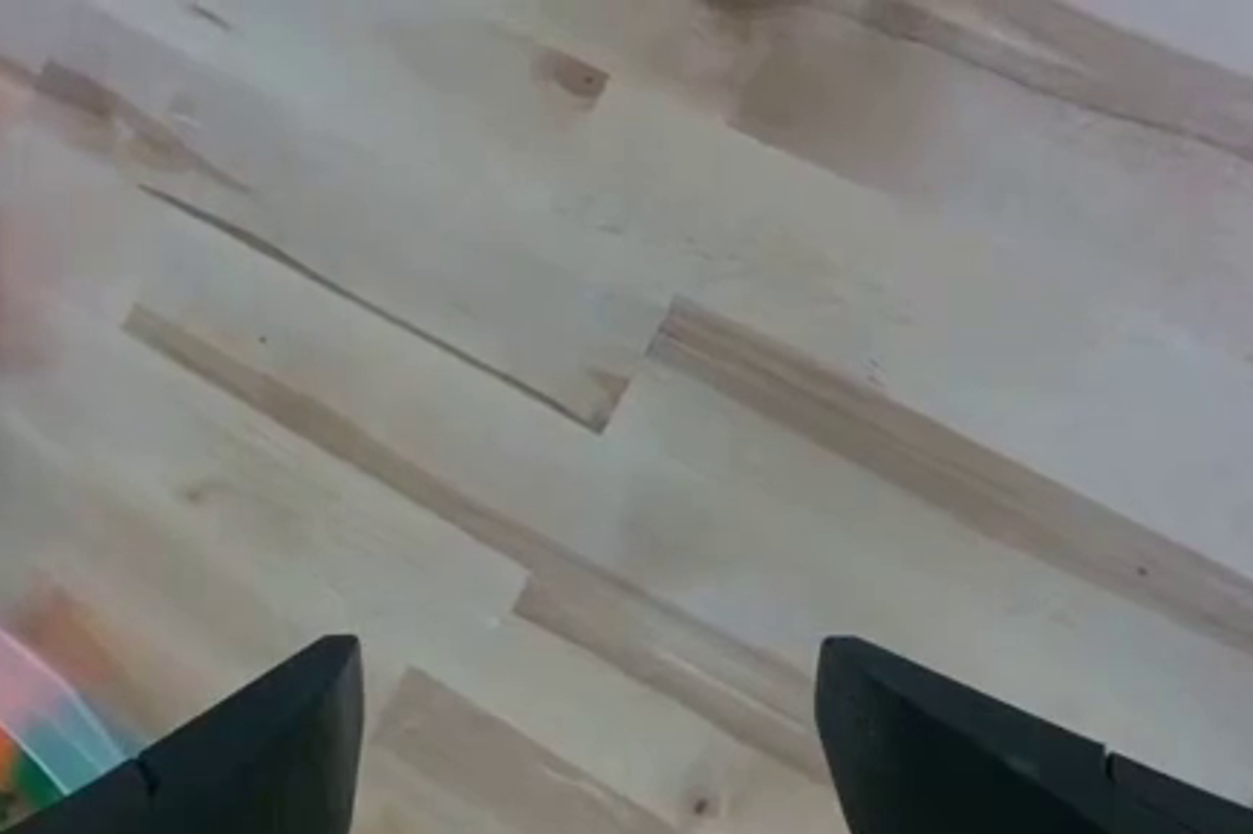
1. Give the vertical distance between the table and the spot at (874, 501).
0.0 cm
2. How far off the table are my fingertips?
15.4 cm
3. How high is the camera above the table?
26.0 cm
